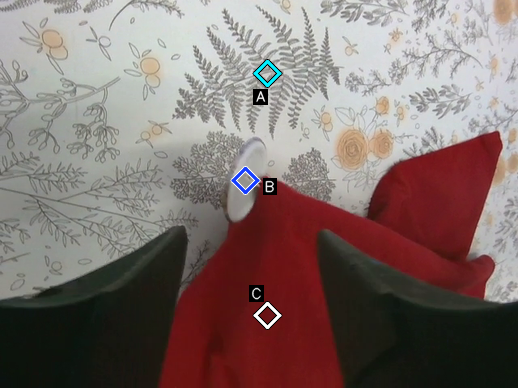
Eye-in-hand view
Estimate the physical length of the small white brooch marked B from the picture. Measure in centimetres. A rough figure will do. 7
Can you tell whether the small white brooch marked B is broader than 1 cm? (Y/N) Y
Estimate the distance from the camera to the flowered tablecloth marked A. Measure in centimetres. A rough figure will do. 26
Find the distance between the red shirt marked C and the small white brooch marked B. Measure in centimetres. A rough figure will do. 10
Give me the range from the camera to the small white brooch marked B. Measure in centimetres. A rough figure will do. 25
